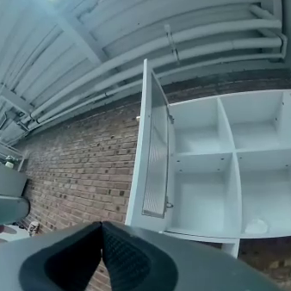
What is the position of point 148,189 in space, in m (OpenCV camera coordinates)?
(0.011, 0.112, 0.326)

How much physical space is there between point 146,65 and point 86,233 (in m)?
0.59

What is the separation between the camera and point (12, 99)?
5.142 ft

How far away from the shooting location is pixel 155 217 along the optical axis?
360mm

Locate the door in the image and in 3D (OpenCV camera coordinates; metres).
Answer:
(154, 148), at (0.028, 0.009, 0.404)

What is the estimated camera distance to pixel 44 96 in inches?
70.79

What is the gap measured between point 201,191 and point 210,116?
0.42m

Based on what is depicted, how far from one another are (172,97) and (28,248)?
4.282 feet

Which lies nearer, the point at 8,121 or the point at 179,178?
the point at 179,178

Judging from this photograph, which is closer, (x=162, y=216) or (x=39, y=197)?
(x=162, y=216)

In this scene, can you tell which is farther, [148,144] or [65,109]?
[65,109]

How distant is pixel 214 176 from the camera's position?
69.3cm

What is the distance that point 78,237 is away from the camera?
65 mm

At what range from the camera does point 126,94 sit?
1.47 meters

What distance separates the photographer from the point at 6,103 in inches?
69.34

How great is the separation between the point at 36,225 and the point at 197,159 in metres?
1.60

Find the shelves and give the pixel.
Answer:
(248,157)

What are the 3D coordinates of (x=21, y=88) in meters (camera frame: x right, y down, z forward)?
(-2.085, -1.141, 1.548)

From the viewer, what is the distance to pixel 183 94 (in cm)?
118.0
